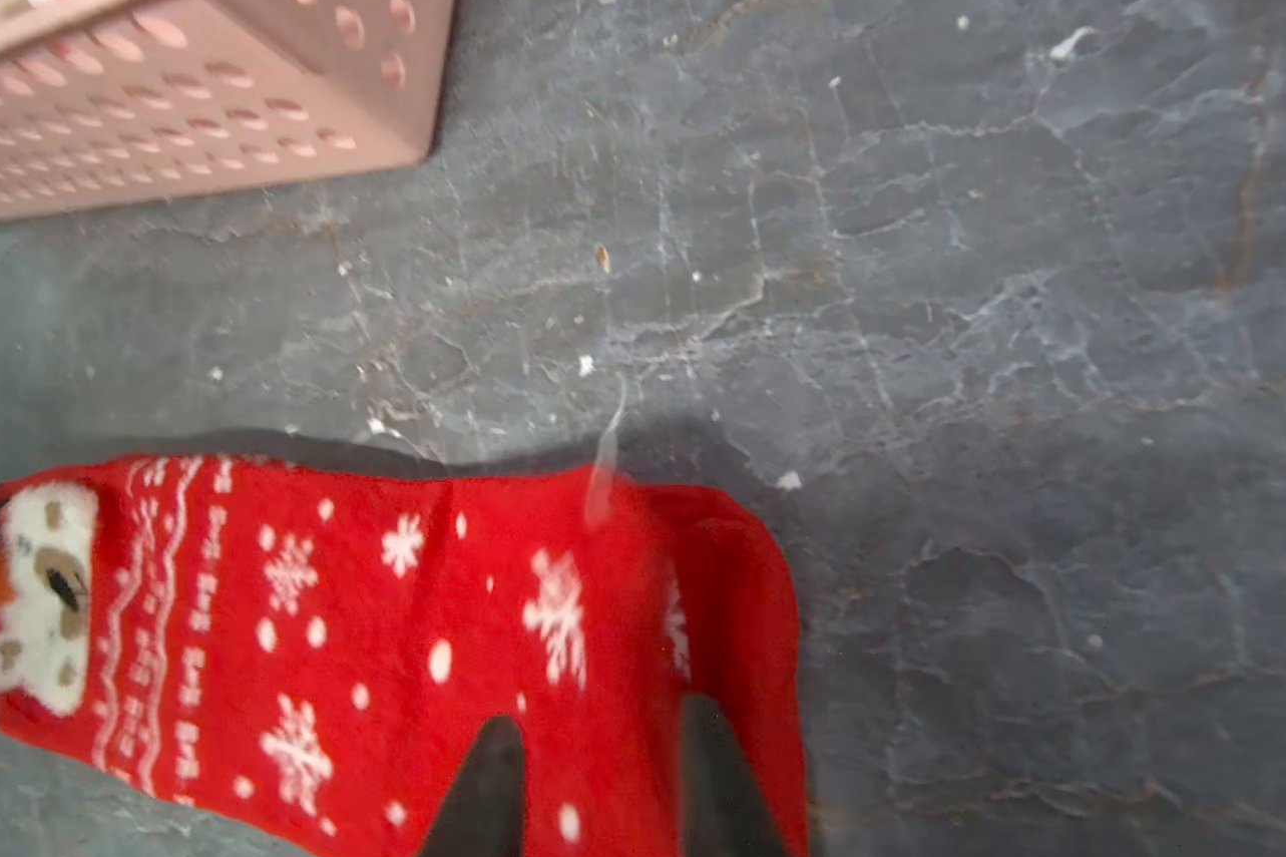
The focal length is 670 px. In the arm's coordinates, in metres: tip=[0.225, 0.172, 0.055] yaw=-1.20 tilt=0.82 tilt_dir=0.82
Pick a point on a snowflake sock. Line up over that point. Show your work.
Snowflake sock: pixel (261, 635)
Going straight down, the gripper lands at: (650, 736)
Offset right in the picture ≈ -0.106 m
Offset up in the picture ≈ 0.011 m
Picture right, in the arm's axes = (cos(yaw), sin(yaw)) = (cos(-1.20), sin(-1.20)) = (0.362, -0.932)
Picture up, in the arm's axes = (-sin(yaw), cos(yaw)) = (0.932, 0.362)
Move = offset right * picture right + offset up * picture up = -0.106 * (0.362, -0.932) + 0.011 * (0.932, 0.362) = (-0.028, 0.103) m
Target = tip + move = (0.225, 0.172) + (-0.028, 0.103) = (0.197, 0.275) m
Distance to move = sqrt((-0.028)^2 + 0.103^2) = 0.107 m
Lined up already (within 0.02 m)? 0.107 >= 0.02, so no
